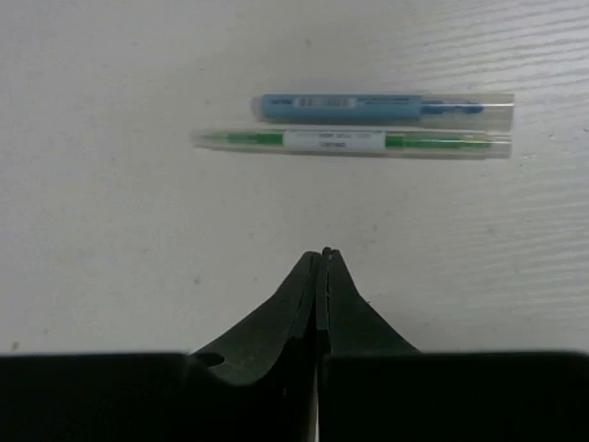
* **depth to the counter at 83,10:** 11in
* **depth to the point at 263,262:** 10in
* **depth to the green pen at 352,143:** 9in
